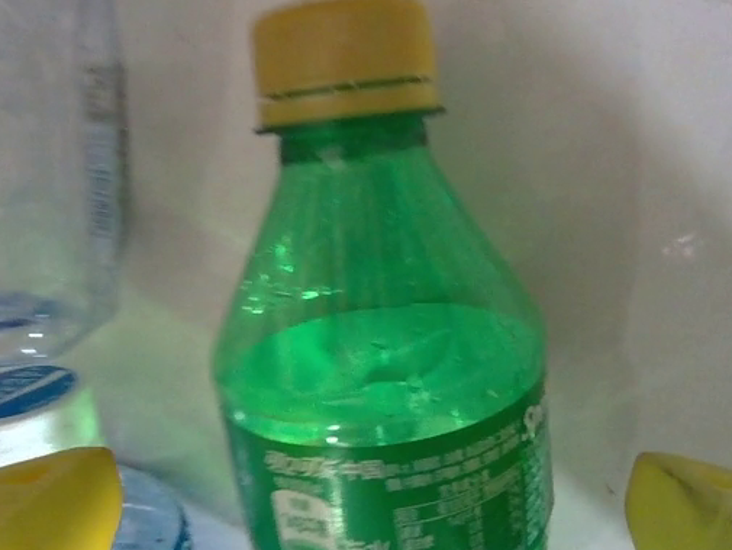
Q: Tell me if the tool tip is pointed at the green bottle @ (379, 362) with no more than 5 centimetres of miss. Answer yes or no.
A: yes
